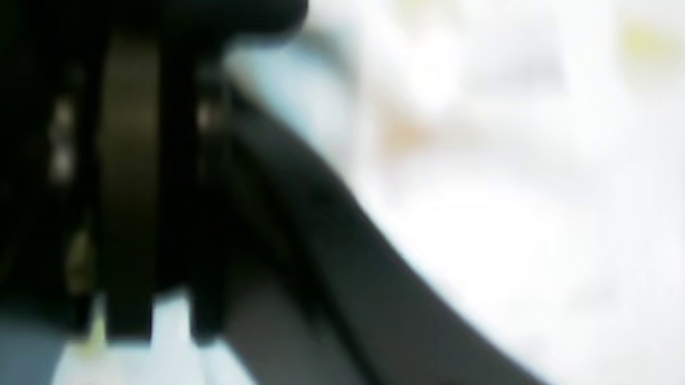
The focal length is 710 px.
Depth reading at the surface at 600,212? 135 millimetres from the camera.
So how far away from us is the surface at 256,150 in this picture? I'd say 91 millimetres.
Quick check: how far is the surface at 561,253 from the surface at 577,120? Looks like 24 millimetres.
